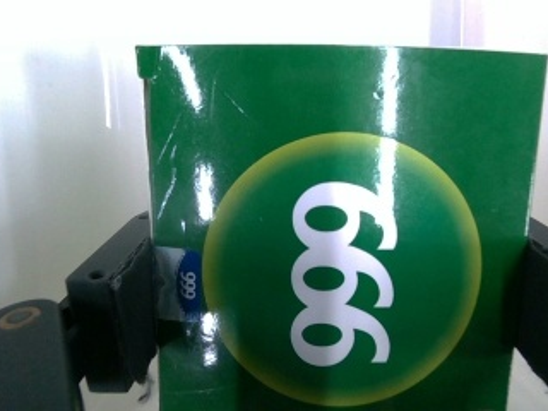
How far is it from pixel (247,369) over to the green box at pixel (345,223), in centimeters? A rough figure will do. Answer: 4 centimeters
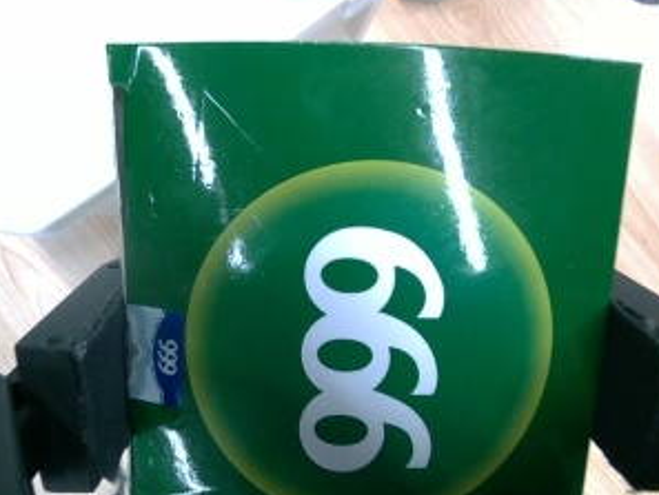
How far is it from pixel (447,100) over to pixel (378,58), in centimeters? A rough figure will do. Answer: 1 centimeter
